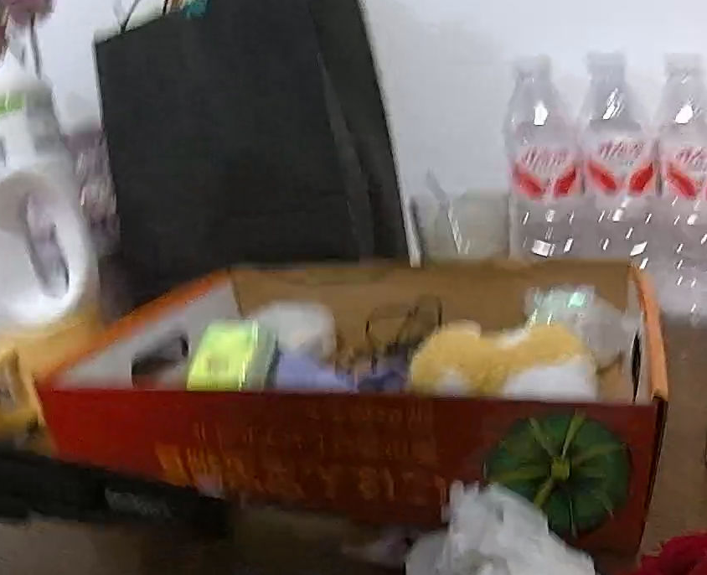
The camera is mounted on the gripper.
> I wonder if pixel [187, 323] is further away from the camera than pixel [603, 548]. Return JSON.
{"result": true}
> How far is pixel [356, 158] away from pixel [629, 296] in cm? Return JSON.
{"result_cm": 24.2}
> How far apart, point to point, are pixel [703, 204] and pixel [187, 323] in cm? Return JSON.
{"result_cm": 41.4}
